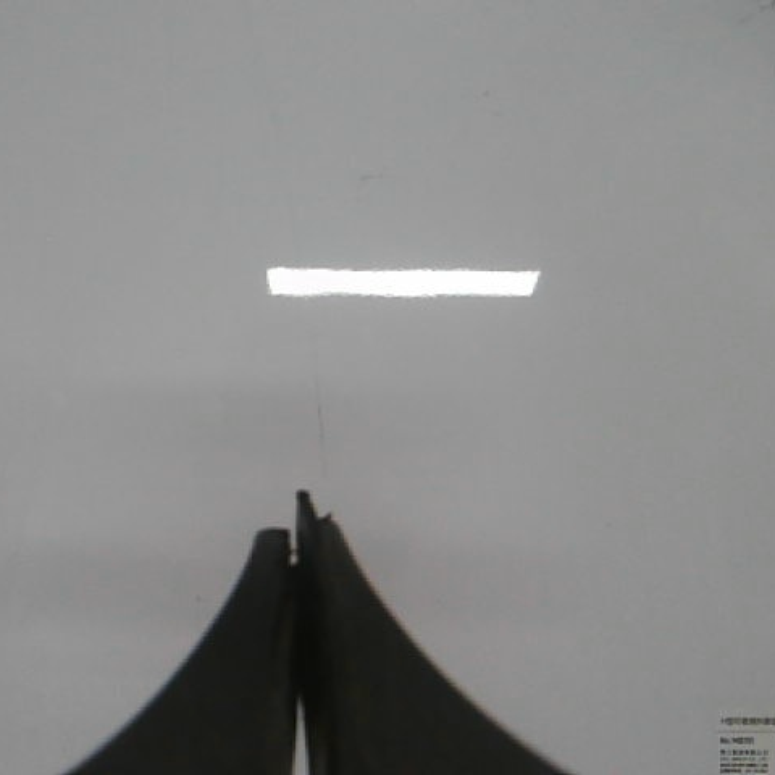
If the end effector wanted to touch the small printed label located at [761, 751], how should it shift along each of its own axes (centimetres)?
16.9 right, 16.2 down, 12.8 forward
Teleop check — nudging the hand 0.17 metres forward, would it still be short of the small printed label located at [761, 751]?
No
